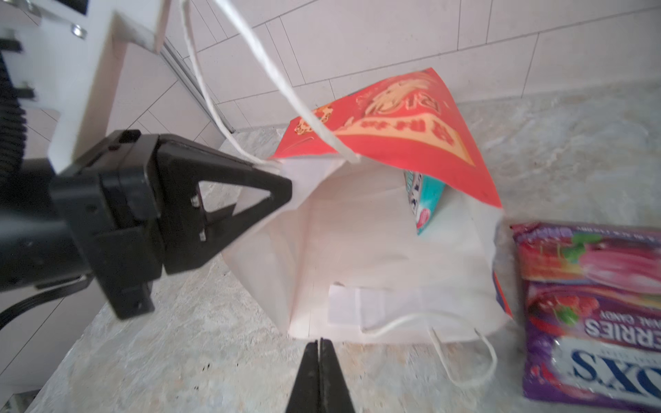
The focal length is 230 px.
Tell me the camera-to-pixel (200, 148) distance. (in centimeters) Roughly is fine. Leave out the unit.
14
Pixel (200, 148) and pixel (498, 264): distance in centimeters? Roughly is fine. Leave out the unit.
30
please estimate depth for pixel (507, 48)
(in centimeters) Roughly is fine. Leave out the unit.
35
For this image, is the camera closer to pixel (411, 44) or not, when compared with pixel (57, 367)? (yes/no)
yes
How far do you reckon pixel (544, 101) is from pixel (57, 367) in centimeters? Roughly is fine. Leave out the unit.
100
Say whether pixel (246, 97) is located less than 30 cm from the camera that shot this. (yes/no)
no
